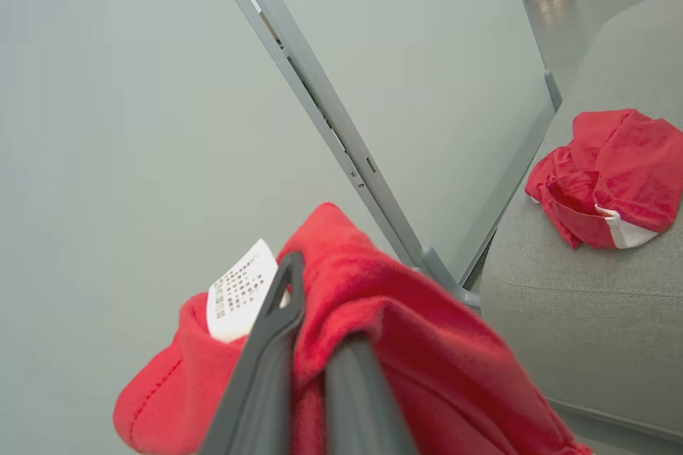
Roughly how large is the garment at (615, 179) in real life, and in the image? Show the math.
Actual span ~ 19.6 cm
Edge pixels: (565, 240), (665, 120)
Span in the image = sqrt((665 - 565)**2 + (240 - 120)**2) = 156 px
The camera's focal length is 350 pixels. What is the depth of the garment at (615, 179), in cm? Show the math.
Distance from the camera = focal length * actual span / span in the image = 350 * 19.6 / 156 = 44.0 cm
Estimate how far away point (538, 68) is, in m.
1.149
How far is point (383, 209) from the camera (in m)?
0.759
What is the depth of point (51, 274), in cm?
42.6
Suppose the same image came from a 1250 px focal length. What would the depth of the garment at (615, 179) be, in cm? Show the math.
Distance from the camera = focal length * actual span / span in the image = 1250 * 19.6 / 156 = 157.1 cm
